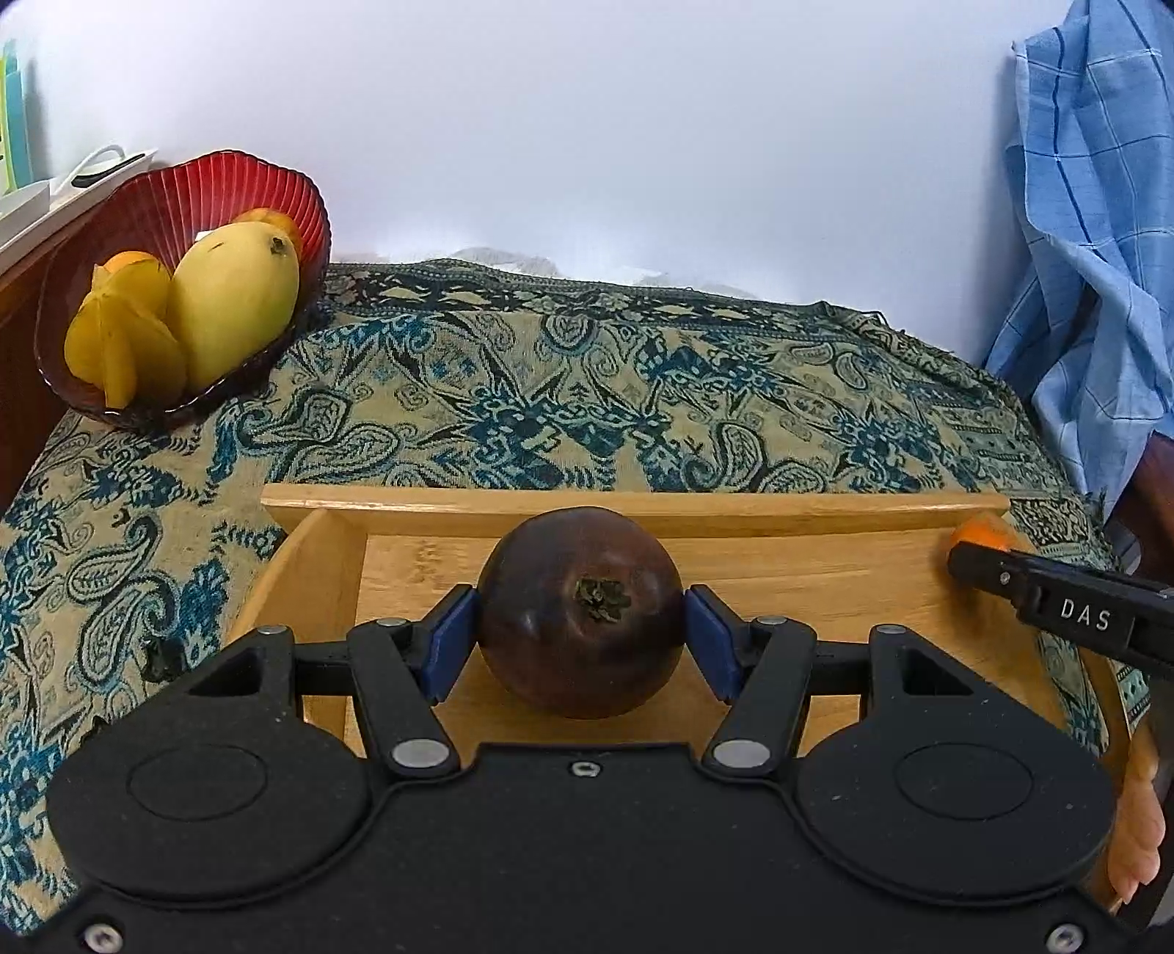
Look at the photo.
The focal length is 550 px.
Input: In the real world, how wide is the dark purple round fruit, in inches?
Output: 2.1 inches
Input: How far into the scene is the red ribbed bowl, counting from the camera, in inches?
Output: 11.2 inches
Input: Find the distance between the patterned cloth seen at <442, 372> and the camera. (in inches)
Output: 11.7 inches
